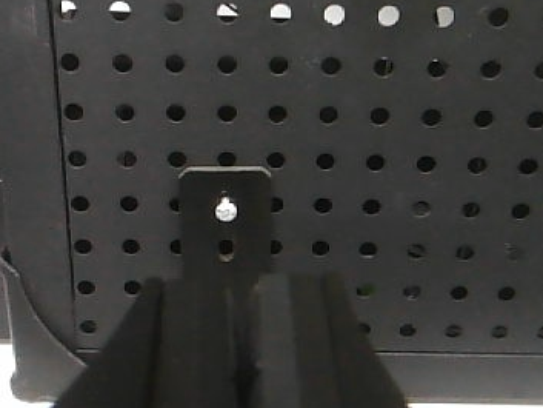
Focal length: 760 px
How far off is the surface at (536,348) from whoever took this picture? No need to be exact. 11 in.
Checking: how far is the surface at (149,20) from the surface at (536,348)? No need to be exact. 7 in.
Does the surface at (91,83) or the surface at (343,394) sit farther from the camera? The surface at (91,83).
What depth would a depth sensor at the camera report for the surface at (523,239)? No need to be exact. 10 in.
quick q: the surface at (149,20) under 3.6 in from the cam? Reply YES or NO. NO.
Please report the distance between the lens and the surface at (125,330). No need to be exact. 4 in.
